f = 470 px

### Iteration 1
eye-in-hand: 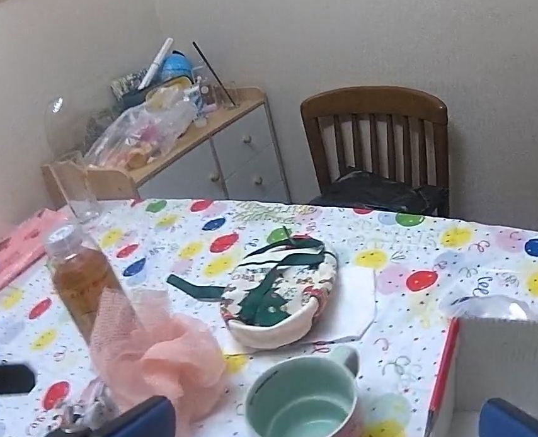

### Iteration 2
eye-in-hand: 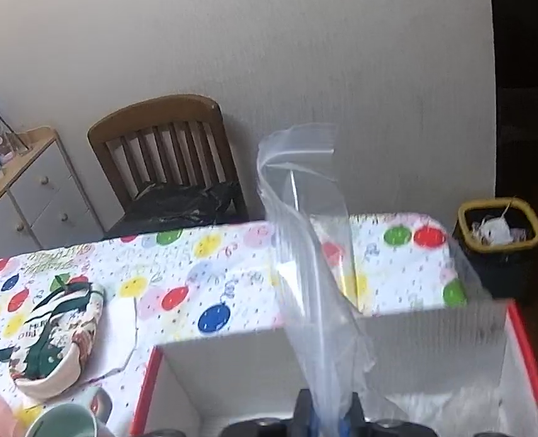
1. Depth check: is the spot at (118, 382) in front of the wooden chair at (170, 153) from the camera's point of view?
yes
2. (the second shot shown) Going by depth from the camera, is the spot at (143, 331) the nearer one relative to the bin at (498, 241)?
yes
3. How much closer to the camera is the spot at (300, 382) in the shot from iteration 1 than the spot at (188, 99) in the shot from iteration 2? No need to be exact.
0.83 m
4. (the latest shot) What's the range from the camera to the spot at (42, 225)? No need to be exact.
1.23 m
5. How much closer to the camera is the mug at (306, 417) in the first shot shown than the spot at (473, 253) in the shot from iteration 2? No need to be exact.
0.82 m
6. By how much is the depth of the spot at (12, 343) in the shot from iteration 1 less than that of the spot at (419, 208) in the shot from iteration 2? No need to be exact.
0.75 m
